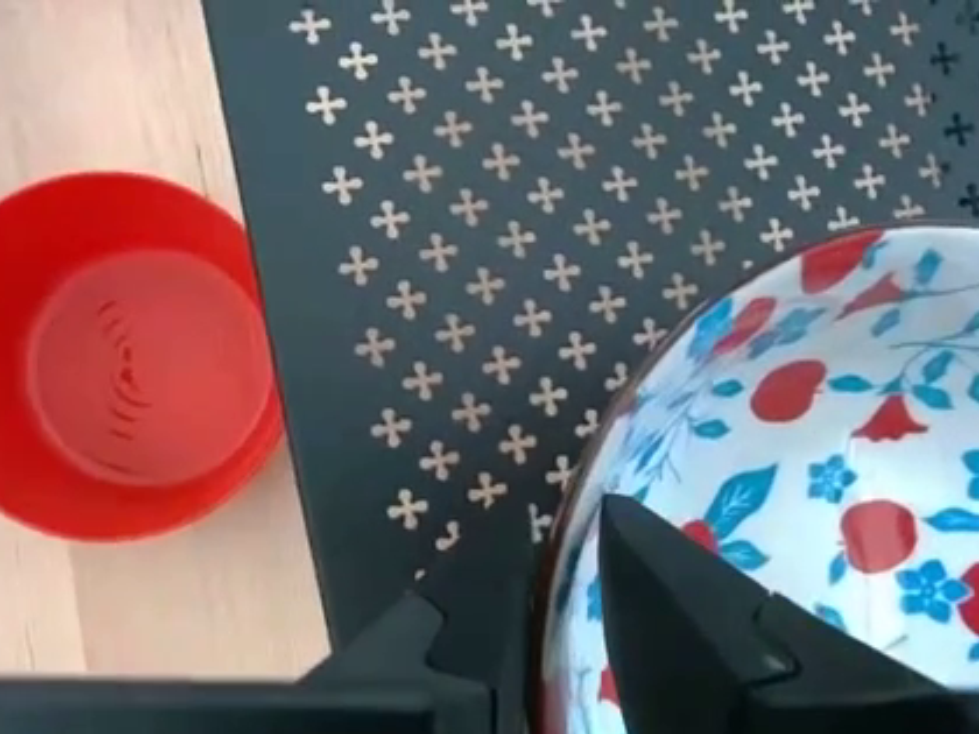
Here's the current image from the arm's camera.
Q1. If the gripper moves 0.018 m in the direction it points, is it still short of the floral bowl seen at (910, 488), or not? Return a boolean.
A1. true

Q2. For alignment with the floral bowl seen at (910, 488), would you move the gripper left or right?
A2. right

